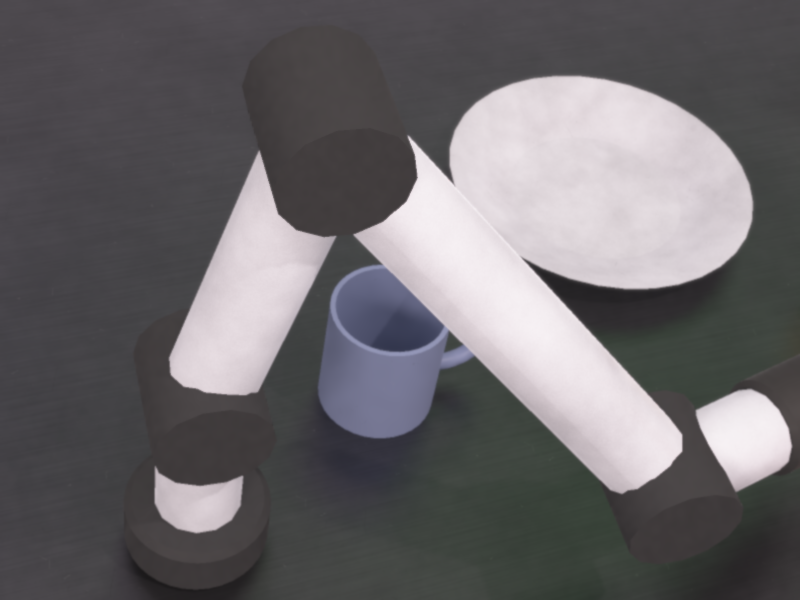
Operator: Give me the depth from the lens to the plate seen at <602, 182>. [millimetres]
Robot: 1072 millimeters
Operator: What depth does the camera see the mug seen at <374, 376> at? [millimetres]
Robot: 846 millimeters
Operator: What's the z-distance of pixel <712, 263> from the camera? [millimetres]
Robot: 1000 millimeters
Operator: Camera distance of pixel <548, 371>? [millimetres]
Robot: 680 millimeters
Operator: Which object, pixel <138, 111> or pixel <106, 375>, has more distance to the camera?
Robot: Pixel <138, 111>
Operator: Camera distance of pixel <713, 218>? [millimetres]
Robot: 1048 millimeters
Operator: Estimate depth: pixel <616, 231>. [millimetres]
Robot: 1038 millimeters
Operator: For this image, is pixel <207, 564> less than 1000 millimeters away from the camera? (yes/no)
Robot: Yes
